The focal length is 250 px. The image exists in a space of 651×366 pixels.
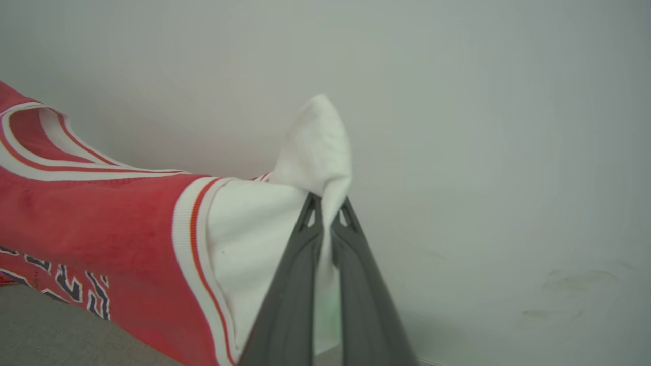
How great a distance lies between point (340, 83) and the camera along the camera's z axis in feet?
0.781

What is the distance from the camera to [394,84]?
232mm

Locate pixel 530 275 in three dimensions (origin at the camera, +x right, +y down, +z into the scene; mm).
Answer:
(305, 141, 350)

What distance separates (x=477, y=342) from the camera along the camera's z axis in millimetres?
471

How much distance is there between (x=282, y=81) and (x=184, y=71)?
0.340ft

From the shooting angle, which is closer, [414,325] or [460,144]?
[460,144]

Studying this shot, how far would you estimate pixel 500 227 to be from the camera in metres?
0.308

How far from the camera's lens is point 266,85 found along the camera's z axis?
250 millimetres

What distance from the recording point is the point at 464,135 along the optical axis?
0.818ft

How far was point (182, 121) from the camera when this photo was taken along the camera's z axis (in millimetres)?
286

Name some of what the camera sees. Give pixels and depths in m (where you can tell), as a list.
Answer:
- pale wall (508, 126): 0.238 m
- garment (101, 223)

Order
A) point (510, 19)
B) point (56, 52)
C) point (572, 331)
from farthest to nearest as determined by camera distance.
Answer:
point (572, 331) → point (56, 52) → point (510, 19)

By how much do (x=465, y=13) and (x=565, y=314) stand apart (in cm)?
50.5

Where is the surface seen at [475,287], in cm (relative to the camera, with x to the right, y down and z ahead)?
(24.1, 17.1, 38.4)

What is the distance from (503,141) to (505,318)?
0.366m

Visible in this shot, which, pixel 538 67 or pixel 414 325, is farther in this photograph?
pixel 414 325

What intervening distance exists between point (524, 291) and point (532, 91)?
32.5 centimetres

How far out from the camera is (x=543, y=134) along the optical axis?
9.31 inches
